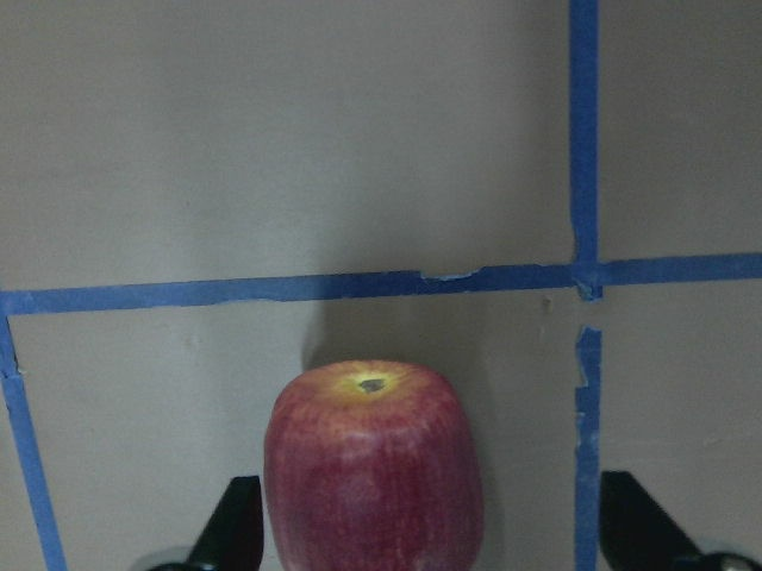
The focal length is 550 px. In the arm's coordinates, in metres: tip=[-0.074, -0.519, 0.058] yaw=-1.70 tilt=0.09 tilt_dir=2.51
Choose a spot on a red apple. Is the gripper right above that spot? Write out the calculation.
Red apple: at (374, 487)
Where the gripper would land: (426, 483)
Offset right in the image ≈ -0.015 m
Offset up in the image ≈ 0.001 m
Image right, in the arm's axes = (cos(yaw), sin(yaw)) = (cos(-1.70), sin(-1.70)) = (-0.129, -0.992)
Image up, in the arm's axes = (-sin(yaw), cos(yaw)) = (0.992, -0.129)
Move = offset right · image right + offset up · image up = -0.015 · (-0.129, -0.992) + 0.001 · (0.992, -0.129) = (0.003, 0.015) m
Target = tip + move = (-0.074, -0.519) + (0.003, 0.015) = (-0.071, -0.504) m
Length of the move = √(0.003² + 0.015²) = 0.015 m
Lined up (within 0.02 m)? 0.015 < 0.02, so yes
